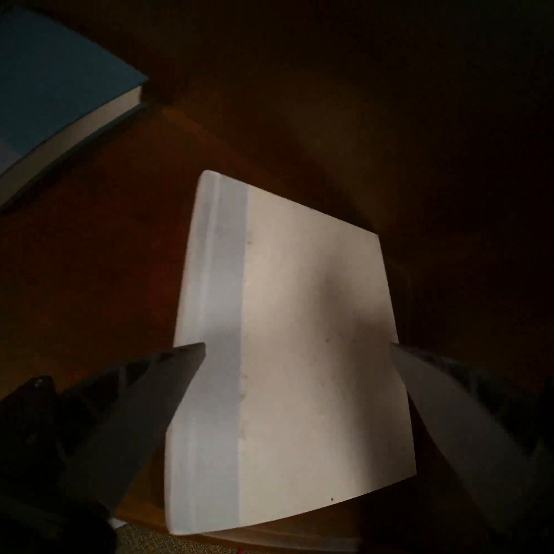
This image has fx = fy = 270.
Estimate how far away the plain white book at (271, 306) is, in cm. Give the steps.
Real span ≈ 24.0 cm
Edges: (258, 188), (294, 515)
Apparent span = sqrt((294 - 258)^2 + (515 - 188)^2) = 329 px
Distance from the camera = focal length * real span / apparent span = 270 * 24.0 / 329 = 19.7 cm
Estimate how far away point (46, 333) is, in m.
0.131
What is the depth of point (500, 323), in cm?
21.5
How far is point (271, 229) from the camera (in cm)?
22.3
